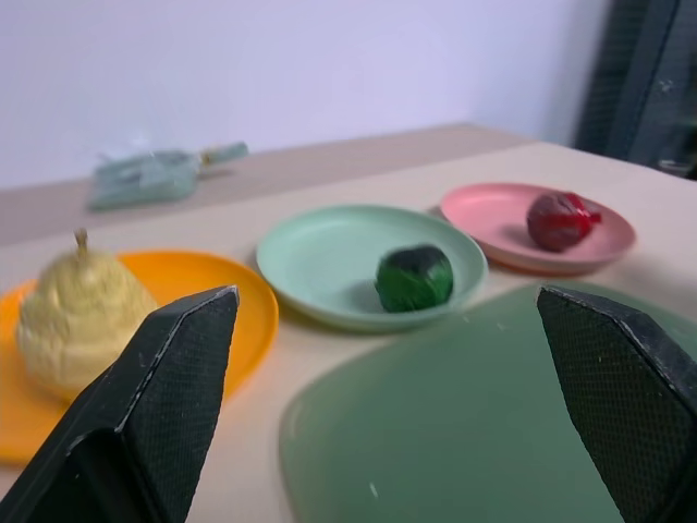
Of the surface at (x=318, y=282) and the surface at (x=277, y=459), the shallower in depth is the surface at (x=277, y=459).
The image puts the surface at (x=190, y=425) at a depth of 7 centimetres.
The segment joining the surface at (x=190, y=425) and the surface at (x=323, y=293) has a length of 26 centimetres.
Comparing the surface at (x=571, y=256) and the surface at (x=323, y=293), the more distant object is the surface at (x=571, y=256).
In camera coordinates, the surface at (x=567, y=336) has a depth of 9 centimetres.
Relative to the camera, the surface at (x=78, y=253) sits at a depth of 22 centimetres.
